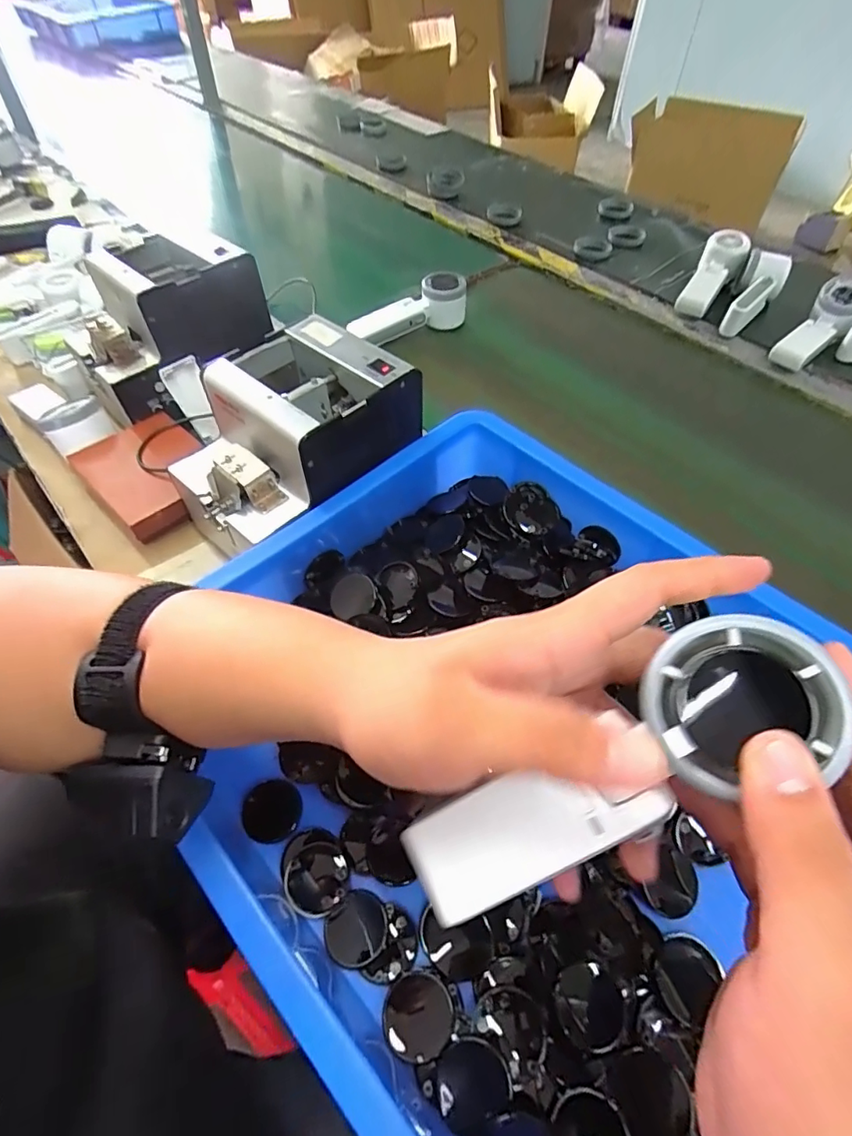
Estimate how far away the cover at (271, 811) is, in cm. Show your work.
Edges: (271, 779), (271, 844)
True size ≈ 4.3 cm
Size in the image = 844 - 779 = 65 px
Focal length ≈ 530 px
Distance from the camera = focal length * true size / size in the image = 530 * 4.3 / 65 = 35.1 cm
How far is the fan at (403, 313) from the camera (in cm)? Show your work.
Edges: (346, 325), (466, 300)
True size ≈ 16.5 cm
Size in the image = sqrt((466 - 346)^2 + (325 - 300)^2) = 123 px
Distance from the camera = focal length * true size / size in the image = 530 * 16.5 / 123 = 71.1 cm
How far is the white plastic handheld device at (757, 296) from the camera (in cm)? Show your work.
Edges: (772, 251), (732, 338)
True size ≈ 13.0 cm
Size in the image = sqrt((772 - 732)^2 + (338 - 251)^2) = 96 px
Distance from the camera = focal length * true size / size in the image = 530 * 13.0 / 96 = 71.8 cm
